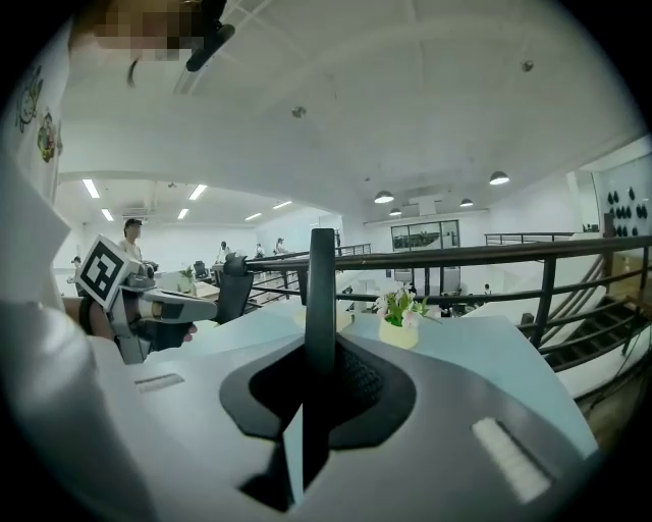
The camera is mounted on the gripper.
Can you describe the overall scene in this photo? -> This is a wide fisheye view of a bright, white indoor space that looks like an open office, with gripper hardware in the foreground. A light tabletop holds a small pot of flowers, and dark railings run behind it. A few people can be seen in the background on the left, and lights are fitted along the ceiling.
Measure the straight-line distance from the black railing at (458, 254) to the dark upright bar at (321, 292). Report lengths in centimetres. Leave out the unit. -> 71
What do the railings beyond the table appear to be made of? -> They appear to be made of dark-painted metal.
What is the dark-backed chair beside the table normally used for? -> It is normally used for sitting on.
is the dark upright bar at (321, 292) more distant from the lens than pixel (223, 146)
Write 1 for yes and 0 for no. -> 0
